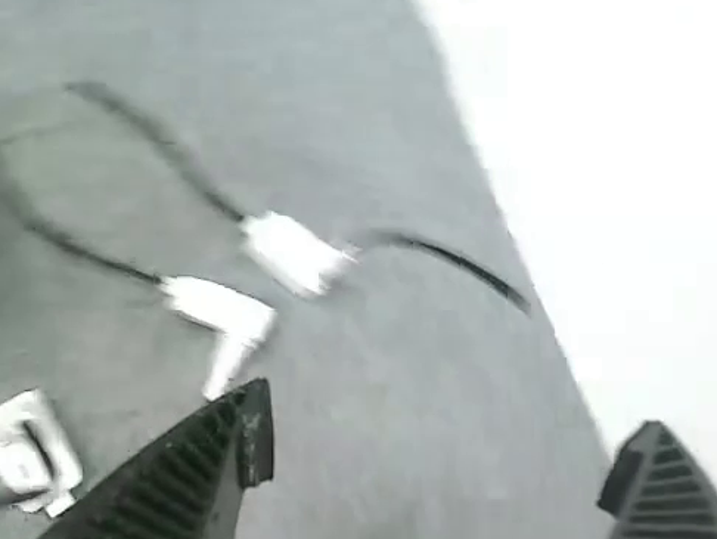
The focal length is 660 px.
Please report the distance between the lens and the point at [618, 439].
The camera is 51.0 centimeters from the point at [618, 439].
Would you say the point at [452, 112] or the point at [195, 397] is farther from the camera?
The point at [452, 112] is the farther one.
Tell me the distance from the camera to the point at [53, 278].
Depth: 33.0 centimeters.
Checking: how far is the point at [251, 58] from my camera right now?
42.0 centimeters.
